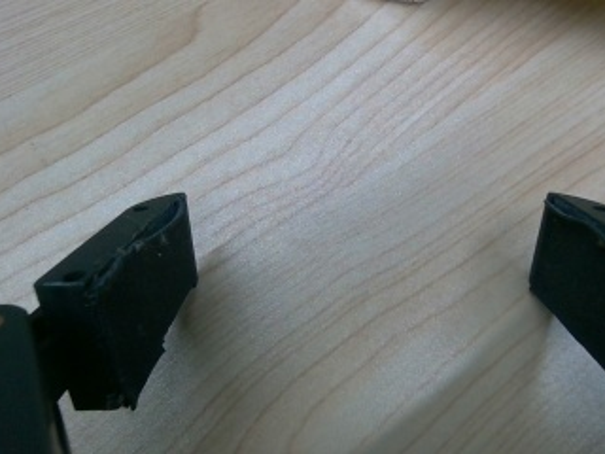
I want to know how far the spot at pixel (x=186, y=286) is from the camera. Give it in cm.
9.3 centimetres
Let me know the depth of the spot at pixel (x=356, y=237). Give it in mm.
104 millimetres
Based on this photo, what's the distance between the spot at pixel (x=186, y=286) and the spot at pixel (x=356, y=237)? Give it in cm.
4.2 centimetres
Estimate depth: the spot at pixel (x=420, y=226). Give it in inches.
4.1 inches
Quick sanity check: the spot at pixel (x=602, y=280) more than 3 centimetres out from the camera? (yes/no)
yes
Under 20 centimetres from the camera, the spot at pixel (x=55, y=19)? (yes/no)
yes
